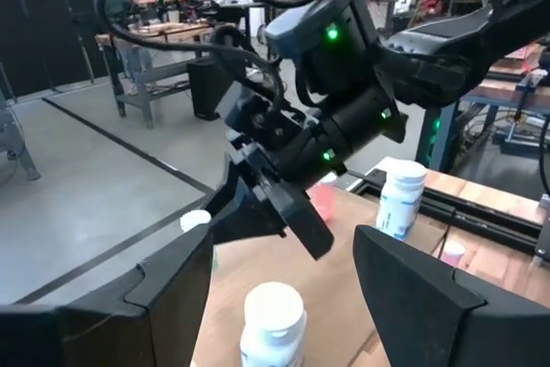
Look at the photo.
**Flicking between left and right images of a stereo camera here, which would appear to jump more: the white cap seen at (274, 303) or the pink bottle seen at (321, 193)?**
The white cap

**Were both items moved onto the same ray from the camera without changing their distances, which would be the occluder, the pink bottle seen at (321, 193) or the small white bottle seen at (272, 342)?**
The small white bottle

